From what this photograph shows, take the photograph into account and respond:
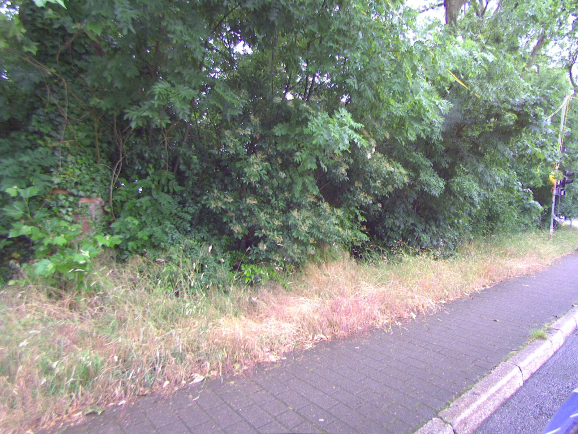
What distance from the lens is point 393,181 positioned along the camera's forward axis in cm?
630

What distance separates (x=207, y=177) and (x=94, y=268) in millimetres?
1742

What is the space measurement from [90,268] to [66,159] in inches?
48.2

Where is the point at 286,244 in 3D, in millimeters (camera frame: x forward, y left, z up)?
(4997, 27, -363)

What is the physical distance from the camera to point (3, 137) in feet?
12.2

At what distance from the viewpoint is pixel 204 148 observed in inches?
186

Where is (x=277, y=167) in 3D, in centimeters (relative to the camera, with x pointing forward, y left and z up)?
(528, 16, 70)

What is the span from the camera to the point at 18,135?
12.6ft

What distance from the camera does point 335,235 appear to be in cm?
546

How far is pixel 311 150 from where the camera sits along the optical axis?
3851 mm

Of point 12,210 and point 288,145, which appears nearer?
point 12,210

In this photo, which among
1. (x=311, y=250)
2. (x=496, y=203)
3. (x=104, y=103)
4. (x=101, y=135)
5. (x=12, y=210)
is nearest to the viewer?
(x=12, y=210)

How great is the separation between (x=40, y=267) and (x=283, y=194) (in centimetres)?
286

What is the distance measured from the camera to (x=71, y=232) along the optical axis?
388 centimetres

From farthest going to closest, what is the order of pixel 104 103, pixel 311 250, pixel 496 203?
1. pixel 496 203
2. pixel 311 250
3. pixel 104 103

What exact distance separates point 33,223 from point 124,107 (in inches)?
61.8

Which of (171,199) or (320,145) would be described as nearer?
(320,145)

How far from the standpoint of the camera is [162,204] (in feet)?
16.0

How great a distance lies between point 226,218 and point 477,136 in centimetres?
605

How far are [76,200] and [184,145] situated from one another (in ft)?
4.27

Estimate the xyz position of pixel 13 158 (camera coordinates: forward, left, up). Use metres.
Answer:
(3.55, 2.67, 0.55)

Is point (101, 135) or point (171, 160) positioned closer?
point (101, 135)

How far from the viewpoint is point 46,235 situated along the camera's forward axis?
345cm
